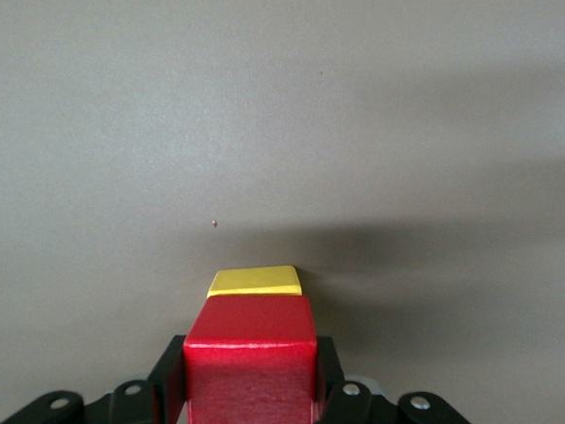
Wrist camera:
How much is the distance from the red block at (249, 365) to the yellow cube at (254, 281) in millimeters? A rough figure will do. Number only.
74
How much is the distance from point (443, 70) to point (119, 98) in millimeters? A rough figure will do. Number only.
203
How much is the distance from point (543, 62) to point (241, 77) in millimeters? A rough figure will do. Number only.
191
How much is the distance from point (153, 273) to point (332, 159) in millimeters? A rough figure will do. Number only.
135
